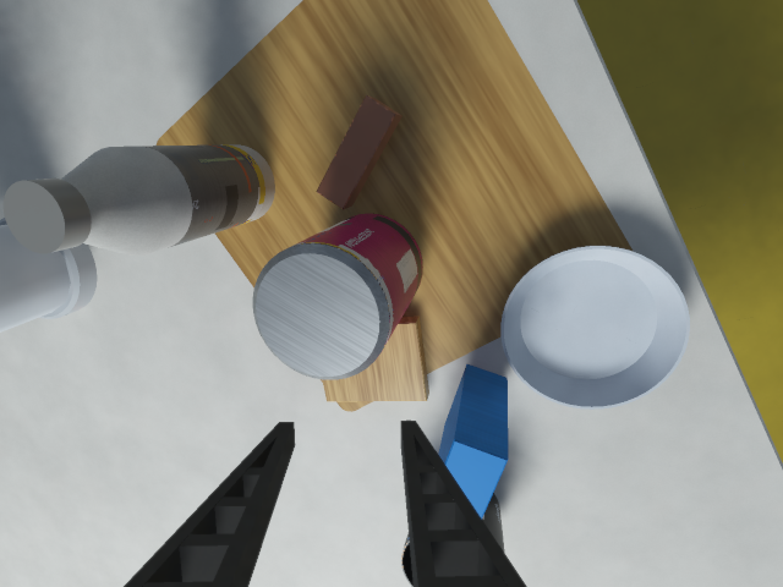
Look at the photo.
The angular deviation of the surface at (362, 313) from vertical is 90 degrees.
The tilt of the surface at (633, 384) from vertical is 33 degrees.
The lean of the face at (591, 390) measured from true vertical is 33 degrees.
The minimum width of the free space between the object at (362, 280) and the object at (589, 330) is 6 cm.
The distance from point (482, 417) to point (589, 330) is 10 cm.
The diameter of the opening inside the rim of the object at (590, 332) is 11 cm.
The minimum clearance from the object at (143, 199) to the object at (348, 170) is 4 cm.
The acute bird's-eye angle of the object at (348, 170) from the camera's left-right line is 59 degrees.
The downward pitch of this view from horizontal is 68 degrees.
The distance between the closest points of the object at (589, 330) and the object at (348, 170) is 12 cm.
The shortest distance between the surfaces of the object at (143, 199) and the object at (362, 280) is 5 cm.
